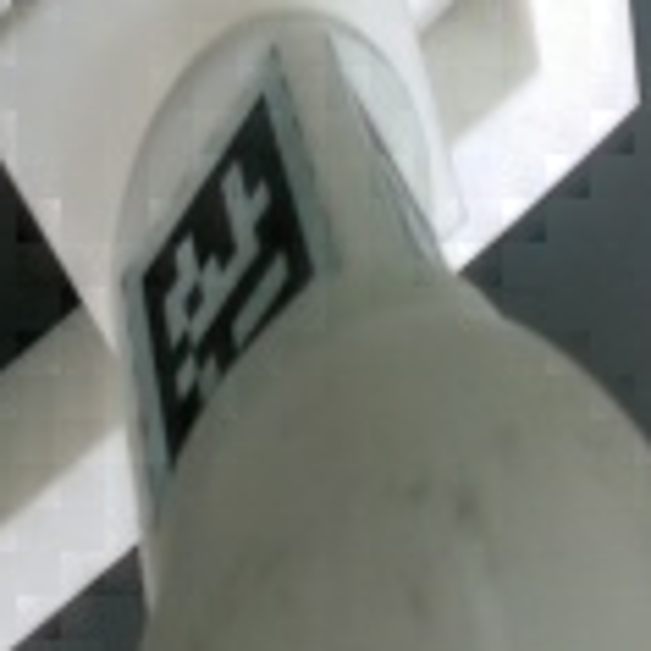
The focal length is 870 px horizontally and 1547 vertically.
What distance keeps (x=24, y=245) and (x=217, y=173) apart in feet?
0.381

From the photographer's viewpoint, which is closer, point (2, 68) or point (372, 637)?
point (372, 637)

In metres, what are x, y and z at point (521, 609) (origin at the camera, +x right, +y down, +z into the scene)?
(0.015, 0.012, 0.066)

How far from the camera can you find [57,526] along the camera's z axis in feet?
0.656

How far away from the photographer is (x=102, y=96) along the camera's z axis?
0.427 feet

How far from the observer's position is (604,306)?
0.260 meters

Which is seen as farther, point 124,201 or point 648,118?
point 648,118

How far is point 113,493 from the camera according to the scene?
0.655ft

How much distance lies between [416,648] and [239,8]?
78 millimetres

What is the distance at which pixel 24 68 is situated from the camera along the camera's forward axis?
0.126 meters

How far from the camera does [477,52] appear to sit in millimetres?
192

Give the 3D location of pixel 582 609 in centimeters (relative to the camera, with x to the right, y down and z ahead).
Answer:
(2.0, 1.2, 6.7)

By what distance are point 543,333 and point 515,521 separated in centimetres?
19.7

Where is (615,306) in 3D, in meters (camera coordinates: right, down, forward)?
(0.088, -0.003, 0.261)

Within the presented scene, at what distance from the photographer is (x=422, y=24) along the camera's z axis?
200 millimetres

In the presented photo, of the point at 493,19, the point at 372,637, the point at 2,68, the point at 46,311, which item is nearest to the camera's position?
the point at 372,637

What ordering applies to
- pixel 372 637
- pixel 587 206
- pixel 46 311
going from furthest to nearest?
pixel 587 206 > pixel 46 311 > pixel 372 637

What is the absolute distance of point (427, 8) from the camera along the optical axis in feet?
0.646

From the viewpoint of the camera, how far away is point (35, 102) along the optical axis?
5.05 inches

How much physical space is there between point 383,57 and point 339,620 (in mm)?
74

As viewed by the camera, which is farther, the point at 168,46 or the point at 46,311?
the point at 46,311

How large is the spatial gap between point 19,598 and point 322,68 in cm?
13.0
